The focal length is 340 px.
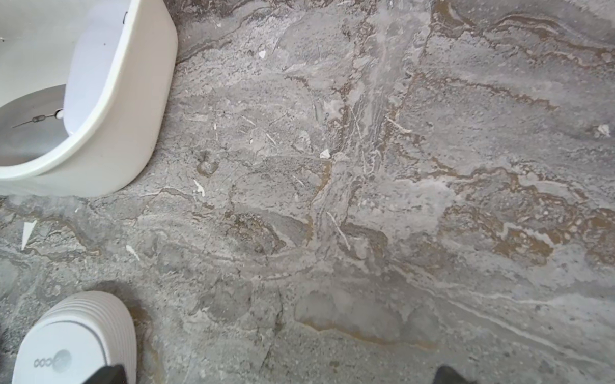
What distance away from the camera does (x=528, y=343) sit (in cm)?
16.6

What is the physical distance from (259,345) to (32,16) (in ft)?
1.040

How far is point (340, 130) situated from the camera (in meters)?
0.212

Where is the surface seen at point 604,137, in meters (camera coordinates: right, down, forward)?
(0.153, -0.027, 0.192)

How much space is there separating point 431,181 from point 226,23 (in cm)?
18.1

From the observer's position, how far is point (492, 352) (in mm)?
166

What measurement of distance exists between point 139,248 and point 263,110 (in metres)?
0.114

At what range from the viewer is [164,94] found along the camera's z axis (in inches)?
8.94

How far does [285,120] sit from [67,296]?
160 millimetres

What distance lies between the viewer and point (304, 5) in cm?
24.8

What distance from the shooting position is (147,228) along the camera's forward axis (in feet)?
0.680

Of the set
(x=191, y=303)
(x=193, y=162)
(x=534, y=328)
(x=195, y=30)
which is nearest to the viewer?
(x=534, y=328)

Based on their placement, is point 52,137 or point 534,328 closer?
point 534,328

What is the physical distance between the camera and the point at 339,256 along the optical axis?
188 millimetres

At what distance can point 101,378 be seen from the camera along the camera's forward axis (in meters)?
0.082

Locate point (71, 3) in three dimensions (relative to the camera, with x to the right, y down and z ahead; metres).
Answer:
(-0.194, -0.144, 0.262)

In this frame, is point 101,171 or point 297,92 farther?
point 297,92

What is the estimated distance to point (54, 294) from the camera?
0.200 metres

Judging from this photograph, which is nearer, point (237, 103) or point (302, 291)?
point (302, 291)

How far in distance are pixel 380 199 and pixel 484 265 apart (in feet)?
0.192

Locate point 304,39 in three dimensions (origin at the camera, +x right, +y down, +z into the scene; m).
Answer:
(-0.004, -0.099, 0.238)

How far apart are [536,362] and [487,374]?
2.1 centimetres

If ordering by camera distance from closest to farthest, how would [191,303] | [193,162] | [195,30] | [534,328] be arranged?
[534,328] < [191,303] < [193,162] < [195,30]
